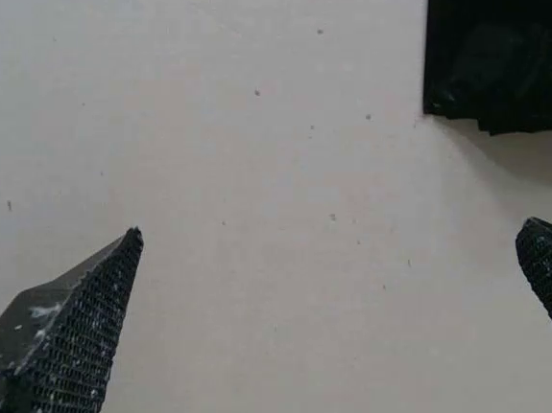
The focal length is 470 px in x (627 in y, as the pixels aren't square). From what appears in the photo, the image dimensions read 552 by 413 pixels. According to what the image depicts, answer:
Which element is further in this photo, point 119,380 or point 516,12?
point 119,380

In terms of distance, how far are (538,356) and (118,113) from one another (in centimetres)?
46.2

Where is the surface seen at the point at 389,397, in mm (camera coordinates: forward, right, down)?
(488, 119, 151)

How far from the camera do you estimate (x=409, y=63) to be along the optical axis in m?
0.433

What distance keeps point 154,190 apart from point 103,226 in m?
0.061

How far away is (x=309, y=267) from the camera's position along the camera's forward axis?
1.547ft

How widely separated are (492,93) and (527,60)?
0.035 metres

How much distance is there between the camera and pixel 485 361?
0.475 m

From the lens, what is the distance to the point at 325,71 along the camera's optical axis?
0.440m

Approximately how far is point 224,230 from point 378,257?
0.156m

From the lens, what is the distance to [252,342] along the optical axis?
1.600 feet

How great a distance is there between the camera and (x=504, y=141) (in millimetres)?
438

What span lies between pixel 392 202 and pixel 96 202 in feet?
0.970

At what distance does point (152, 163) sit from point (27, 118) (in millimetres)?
129

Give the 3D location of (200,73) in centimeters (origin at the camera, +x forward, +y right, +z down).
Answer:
(44.9, -7.2, -9.6)

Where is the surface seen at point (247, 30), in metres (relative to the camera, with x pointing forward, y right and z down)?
(0.439, -0.027, -0.125)

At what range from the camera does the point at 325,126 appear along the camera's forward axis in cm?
44.8

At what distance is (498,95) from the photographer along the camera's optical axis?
41.7cm

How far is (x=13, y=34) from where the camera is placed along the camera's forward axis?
45.6 centimetres
